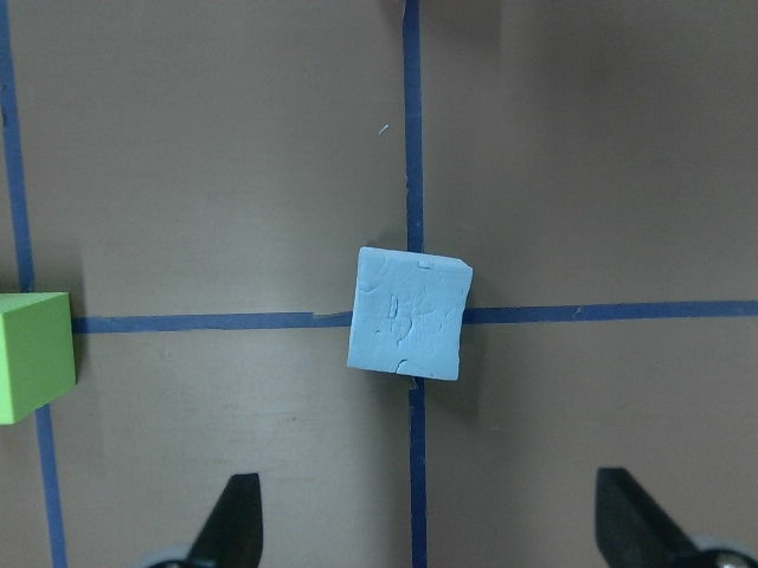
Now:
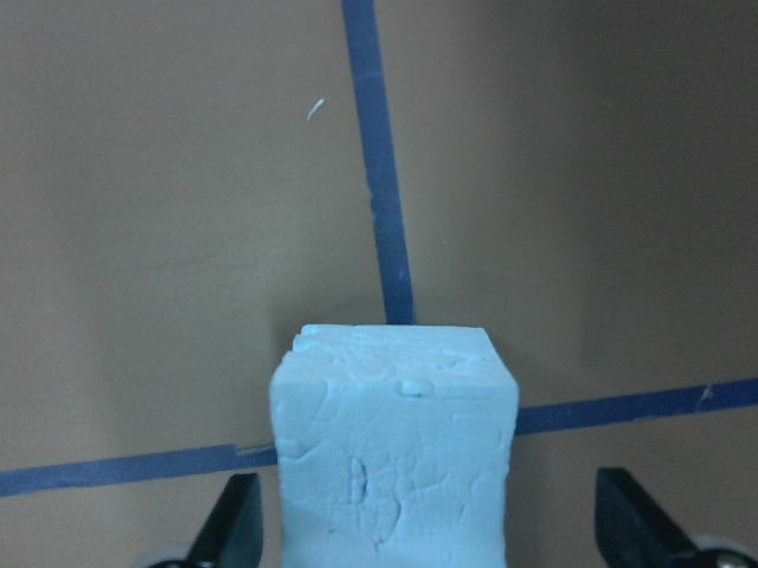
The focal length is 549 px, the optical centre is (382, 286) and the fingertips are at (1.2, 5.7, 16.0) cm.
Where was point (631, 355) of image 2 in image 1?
[539, 283]
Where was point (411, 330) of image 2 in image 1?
[421, 254]
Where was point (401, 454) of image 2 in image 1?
[415, 296]
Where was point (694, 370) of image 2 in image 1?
[573, 295]
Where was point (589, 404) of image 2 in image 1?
[514, 309]
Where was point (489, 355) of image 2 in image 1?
[461, 262]
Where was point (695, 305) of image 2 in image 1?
[576, 258]
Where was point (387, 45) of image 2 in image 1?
[426, 100]
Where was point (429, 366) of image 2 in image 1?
[431, 260]
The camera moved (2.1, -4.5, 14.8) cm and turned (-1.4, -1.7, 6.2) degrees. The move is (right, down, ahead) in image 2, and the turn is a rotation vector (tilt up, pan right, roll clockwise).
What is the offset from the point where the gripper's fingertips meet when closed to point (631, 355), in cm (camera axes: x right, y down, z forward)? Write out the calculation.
In image 1: (539, 283)
Lens distortion: small
With the camera's turn undone = (539, 283) rotated by (1.4, 1.7, -6.2) degrees = (555, 252)
Disparity in y = 252 − 355 = -103 px
Pixels from centre = 252 − 286 = -34 px
Depth = (focal length × move down − pixels from centre × move ahead) / disparity = (549 × (-4.5) − (-34) × 14.8) / (-103) = (-2470.5 − (-503.2)) / (-103) = -1967.3 / (-103) = 19.1 cm
Right of the camera = (x − centre x) × depth / focal length = (631 − 382) × 19.1 / 549 = 8.7 cm
Down from the camera = (y − centre y) × depth / focal length = (355 − 286) × 19.1 / 549 = 2.4 cm
Offset = (right, down, depth) − fingertips = (8.7, 2.4, 19.1) − (1.2, 5.7, 16.0) = (7.5, -3.3, 3.1) cm
Between the fingers? no
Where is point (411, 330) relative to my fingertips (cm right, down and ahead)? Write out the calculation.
In image 1: (421, 254)
Lens distortion: small
With the camera's turn undone = (421, 254) rotated by (1.4, 1.7, -6.2) degrees = (433, 236)
Disparity in y = 236 − 330 = -94 px
Pixels from centre = 236 − 286 = -50 px
Depth = (focal length × move down − pixels from centre × move ahead) / disparity = (549 × (-4.5) − (-50) × 14.8) / (-94) = (-2470.5 − (-740)) / (-94) = -1730.5 / (-94) = 18.4 cm
Right of the camera = (x − centre x) × depth / focal length = (411 − 382) × 18.4 / 549 = 1.0 cm
Down from the camera = (y − centre y) × depth / focal length = (330 − 286) × 18.4 / 549 = 1.5 cm
Offset = (right, down, depth) − fingertips = (1.0, 1.5, 18.4) − (1.2, 5.7, 16.0) = (-0.2, -4.2, 2.4) cm
Between the fingers? no
